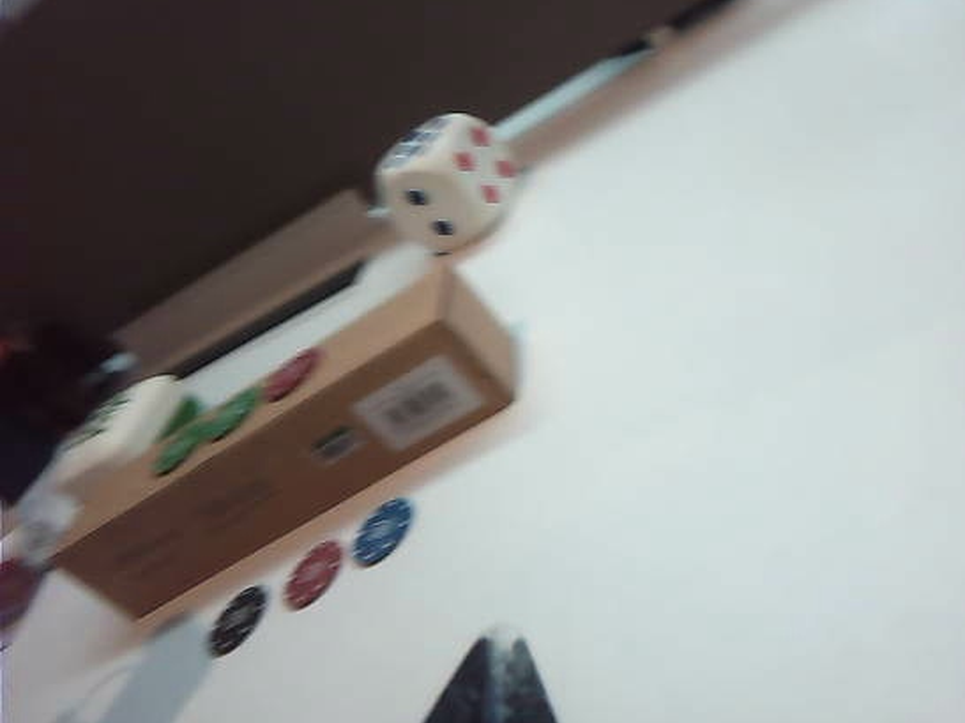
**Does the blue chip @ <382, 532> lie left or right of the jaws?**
left

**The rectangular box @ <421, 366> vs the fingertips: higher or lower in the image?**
Higher

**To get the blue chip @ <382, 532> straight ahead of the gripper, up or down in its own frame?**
down

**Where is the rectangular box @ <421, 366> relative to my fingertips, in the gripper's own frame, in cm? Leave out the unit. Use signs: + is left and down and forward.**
7.8, 15.6, 28.5

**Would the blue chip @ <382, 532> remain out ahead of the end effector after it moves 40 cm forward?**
No

